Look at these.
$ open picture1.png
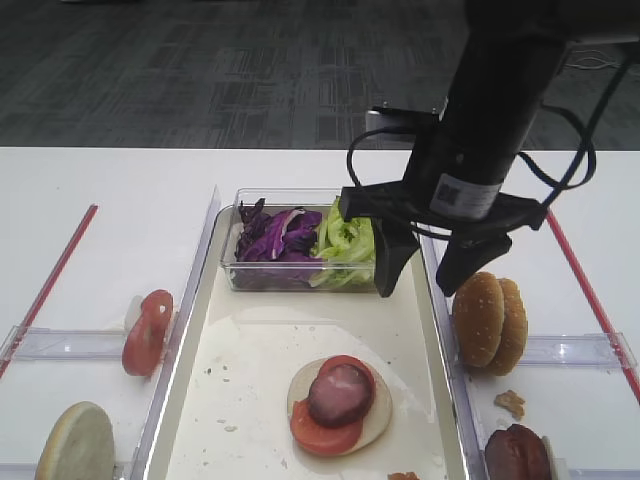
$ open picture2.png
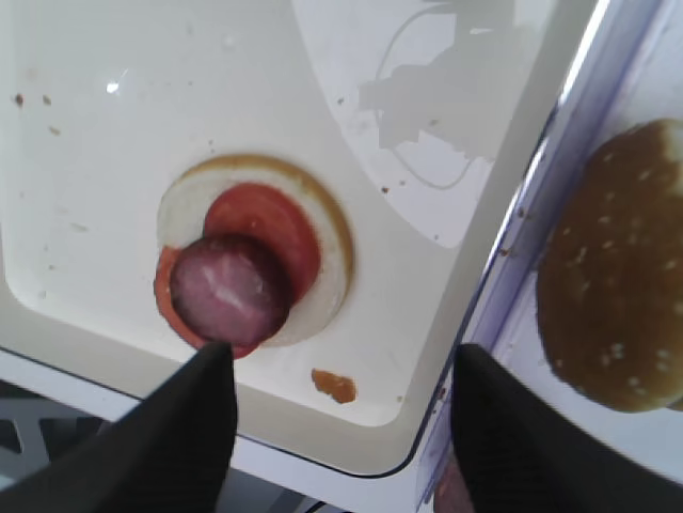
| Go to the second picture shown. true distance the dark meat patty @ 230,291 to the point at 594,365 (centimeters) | 13.4 |
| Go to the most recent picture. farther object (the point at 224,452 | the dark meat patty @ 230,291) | dark meat patty @ 230,291 |
